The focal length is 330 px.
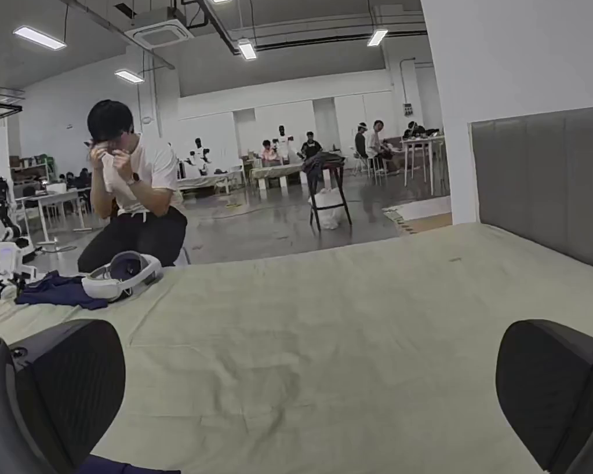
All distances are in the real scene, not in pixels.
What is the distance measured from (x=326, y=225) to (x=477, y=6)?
8.445 feet

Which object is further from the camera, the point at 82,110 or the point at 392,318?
the point at 82,110

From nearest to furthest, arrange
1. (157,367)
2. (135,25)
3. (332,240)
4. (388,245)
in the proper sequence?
(157,367), (388,245), (332,240), (135,25)

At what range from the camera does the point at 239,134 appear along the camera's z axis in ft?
24.221

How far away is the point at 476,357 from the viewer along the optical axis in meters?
0.473

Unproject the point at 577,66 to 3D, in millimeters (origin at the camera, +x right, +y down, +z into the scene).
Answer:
(721, -392, 553)

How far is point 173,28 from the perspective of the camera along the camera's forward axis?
469.2cm

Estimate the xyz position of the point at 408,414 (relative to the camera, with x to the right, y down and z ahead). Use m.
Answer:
(0.146, 0.249, 0.400)

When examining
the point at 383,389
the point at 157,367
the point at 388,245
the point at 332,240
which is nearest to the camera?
the point at 383,389

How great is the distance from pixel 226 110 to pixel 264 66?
1418 millimetres

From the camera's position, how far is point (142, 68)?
280.80 inches

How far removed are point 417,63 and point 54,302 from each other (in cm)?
853.3

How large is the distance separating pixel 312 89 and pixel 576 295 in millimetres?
7592

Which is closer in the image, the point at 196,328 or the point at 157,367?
the point at 157,367

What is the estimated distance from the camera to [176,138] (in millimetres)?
7412

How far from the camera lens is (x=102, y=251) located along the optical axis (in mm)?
1338

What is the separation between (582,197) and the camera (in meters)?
0.594

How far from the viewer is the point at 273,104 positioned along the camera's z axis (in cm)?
727.9

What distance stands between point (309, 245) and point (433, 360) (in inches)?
99.80

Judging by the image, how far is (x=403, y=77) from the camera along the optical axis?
711.9 centimetres

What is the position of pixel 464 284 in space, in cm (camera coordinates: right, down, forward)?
(39.0, 12.7, 71.6)

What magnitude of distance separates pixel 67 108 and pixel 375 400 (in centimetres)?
988.4

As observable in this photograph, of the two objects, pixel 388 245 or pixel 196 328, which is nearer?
pixel 196 328
